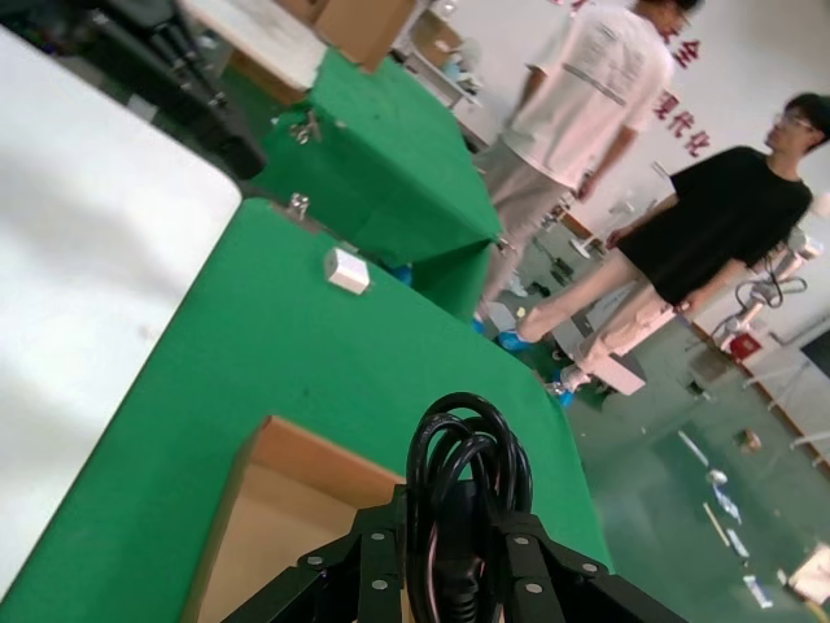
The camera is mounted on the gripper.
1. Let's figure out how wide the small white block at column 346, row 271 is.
That'd be about 0.06 metres.
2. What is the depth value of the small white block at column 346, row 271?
About 0.66 metres from the camera.
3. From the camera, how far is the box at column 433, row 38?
Estimated at 3.84 metres.
